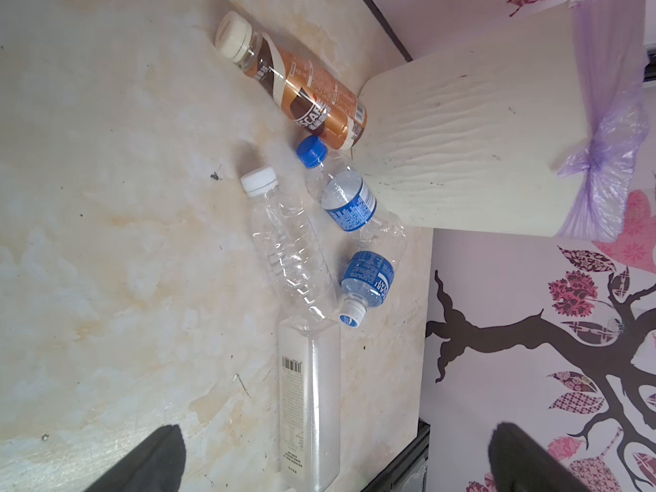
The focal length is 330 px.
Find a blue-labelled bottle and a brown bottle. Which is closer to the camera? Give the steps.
Blue-labelled bottle: at (337, 186), depth ~ 37.7 cm
Brown bottle: at (324, 108), depth ~ 32.5 cm
Comparison: 32.5 < 37.7
Answer: brown bottle
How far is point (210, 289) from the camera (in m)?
0.29
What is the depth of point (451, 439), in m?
0.77
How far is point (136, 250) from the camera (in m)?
0.24
